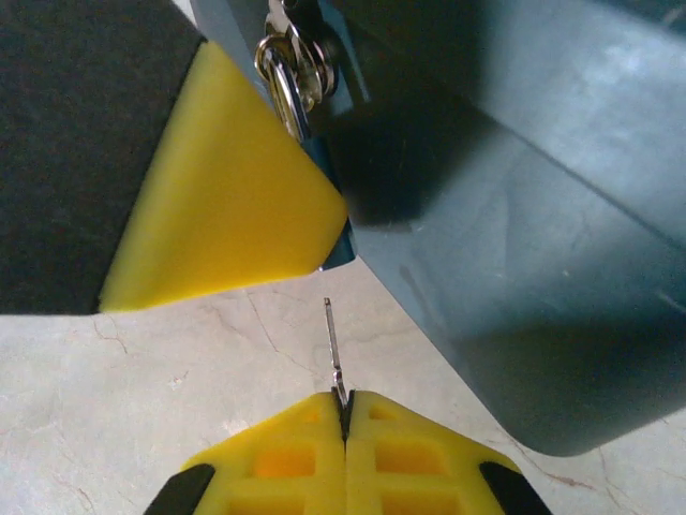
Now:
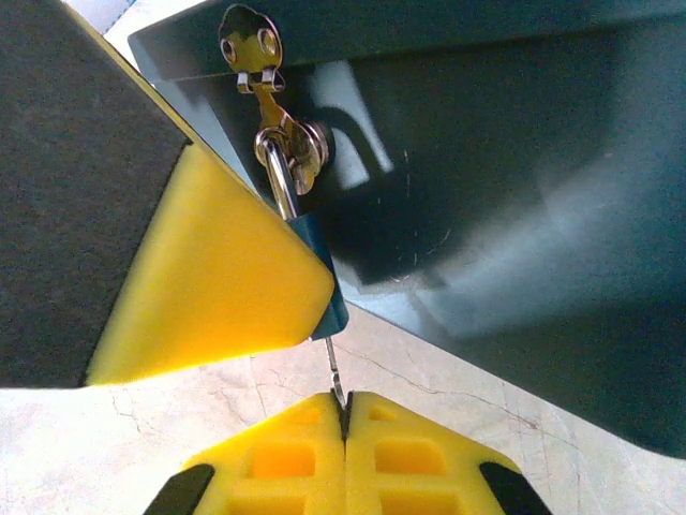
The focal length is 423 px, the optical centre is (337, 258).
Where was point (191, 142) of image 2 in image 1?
moved
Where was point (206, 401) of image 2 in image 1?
[195, 316]
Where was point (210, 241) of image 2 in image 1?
moved
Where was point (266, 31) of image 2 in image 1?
out of view
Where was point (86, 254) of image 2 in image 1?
moved
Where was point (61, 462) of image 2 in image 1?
[46, 391]
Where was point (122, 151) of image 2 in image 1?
moved
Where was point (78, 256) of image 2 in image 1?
moved
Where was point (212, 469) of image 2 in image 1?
on the gripper
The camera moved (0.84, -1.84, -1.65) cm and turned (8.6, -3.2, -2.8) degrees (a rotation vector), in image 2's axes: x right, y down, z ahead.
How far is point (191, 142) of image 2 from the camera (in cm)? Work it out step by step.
Match in image 1: it moved, so can't triangulate
Depth ≈ 5.5 cm
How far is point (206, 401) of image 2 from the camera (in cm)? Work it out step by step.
Match in image 1: (195, 316)
Lens distortion: small
With the camera's turn undone = (195, 316) rotated by (-8.6, 3.2, 2.8) degrees = (213, 374)
Parallax in y = 374 − 401 = -27 px
Pixels from centre = 374 − 258 = 116 px
Depth = (focal length × move down − pixels from centre × move ahead) / parallax = (423 × (-1.84) − 116 × (-1.65)) / (-27) = (-778.32 − (-191.4)) / (-27) = -586.92 / (-27) = 21.7 cm
